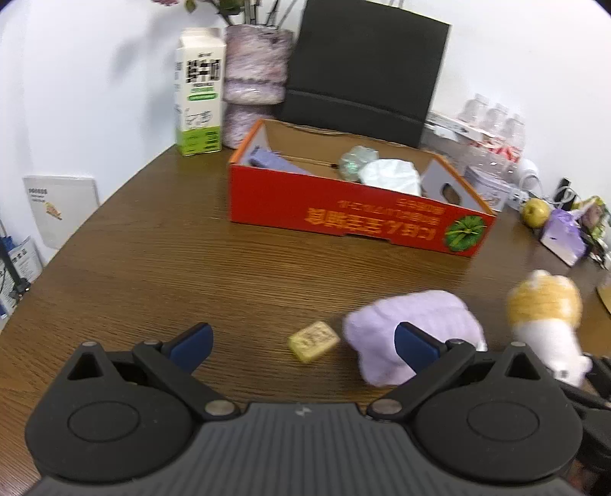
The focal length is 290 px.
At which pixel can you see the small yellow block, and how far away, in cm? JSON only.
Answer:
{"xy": [313, 340], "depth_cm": 19.9}

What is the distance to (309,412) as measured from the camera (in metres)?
0.058

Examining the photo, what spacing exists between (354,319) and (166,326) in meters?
0.141

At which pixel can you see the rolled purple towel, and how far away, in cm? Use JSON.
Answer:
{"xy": [427, 310], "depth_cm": 17.8}

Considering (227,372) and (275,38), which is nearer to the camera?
(227,372)

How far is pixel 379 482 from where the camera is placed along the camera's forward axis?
37 mm

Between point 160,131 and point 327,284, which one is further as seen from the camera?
point 160,131

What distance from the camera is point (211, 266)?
257 mm

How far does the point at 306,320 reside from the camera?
0.226 meters

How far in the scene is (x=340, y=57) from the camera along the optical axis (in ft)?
1.280

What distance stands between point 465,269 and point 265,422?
340mm

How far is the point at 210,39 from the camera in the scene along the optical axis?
35.4cm

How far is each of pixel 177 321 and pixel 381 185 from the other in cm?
27.7

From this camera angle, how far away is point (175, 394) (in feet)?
0.210

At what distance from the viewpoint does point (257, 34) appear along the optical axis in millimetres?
353

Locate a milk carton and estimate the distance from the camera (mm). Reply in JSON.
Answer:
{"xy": [199, 91], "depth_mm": 389}

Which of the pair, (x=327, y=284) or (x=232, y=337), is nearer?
(x=232, y=337)

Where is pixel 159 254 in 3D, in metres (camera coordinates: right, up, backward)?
(-0.142, 0.000, -0.256)

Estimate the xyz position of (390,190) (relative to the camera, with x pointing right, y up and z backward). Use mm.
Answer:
(90, 67, -281)

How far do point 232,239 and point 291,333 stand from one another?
0.126m
